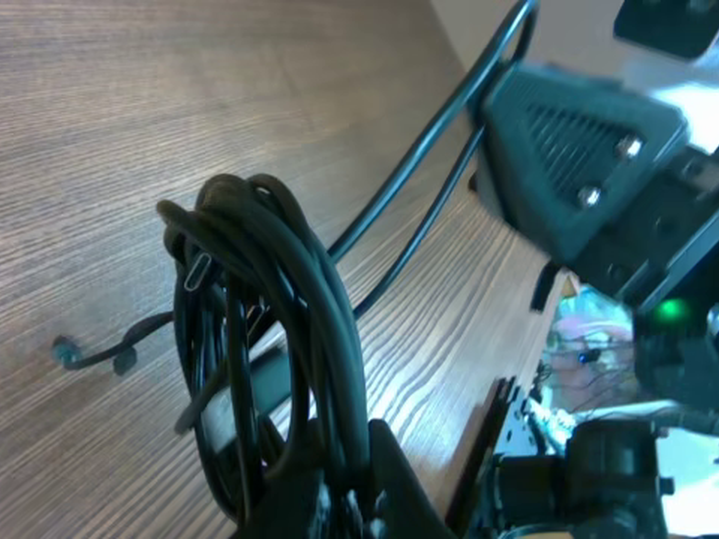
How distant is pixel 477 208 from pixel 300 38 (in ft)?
1.095

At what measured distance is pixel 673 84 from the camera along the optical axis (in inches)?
7.27

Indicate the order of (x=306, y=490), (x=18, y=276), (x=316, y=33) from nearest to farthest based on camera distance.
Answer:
(x=306, y=490)
(x=18, y=276)
(x=316, y=33)

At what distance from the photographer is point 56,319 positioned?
0.247 m

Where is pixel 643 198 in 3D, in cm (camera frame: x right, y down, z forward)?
(10.4, -2.6, 17.8)

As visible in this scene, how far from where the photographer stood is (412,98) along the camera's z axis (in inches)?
25.18

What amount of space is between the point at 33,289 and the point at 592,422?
418 mm

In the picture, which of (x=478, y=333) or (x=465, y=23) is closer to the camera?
(x=478, y=333)

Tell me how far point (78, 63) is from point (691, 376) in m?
0.408

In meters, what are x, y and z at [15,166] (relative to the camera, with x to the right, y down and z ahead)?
(-0.184, -0.055, 0.254)

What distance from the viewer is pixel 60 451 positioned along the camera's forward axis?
23.1 cm

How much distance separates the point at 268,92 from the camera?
1.405 feet

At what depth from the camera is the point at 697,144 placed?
18.4cm

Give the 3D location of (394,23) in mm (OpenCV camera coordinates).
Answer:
(48, -339, 667)

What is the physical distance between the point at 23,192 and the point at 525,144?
0.825 feet

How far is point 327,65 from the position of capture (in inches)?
20.09

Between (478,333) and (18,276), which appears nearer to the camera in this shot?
(18,276)

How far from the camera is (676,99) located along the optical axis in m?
0.184

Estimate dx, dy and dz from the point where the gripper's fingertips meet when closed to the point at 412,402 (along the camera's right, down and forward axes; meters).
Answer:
(0.052, 0.088, 0.352)

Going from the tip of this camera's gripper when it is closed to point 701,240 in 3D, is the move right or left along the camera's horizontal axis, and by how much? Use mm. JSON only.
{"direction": "right", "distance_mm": 123}

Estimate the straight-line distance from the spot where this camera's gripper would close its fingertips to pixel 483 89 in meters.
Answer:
0.112

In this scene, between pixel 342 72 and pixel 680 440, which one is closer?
pixel 680 440

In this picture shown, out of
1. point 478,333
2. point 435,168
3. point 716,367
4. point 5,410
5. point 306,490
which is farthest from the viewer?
point 435,168

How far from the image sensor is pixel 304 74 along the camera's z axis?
18.70 inches

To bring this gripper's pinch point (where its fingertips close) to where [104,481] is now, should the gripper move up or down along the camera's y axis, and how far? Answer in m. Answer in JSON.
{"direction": "down", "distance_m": 0.074}

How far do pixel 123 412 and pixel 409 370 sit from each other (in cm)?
26.6

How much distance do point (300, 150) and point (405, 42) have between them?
1.105 ft
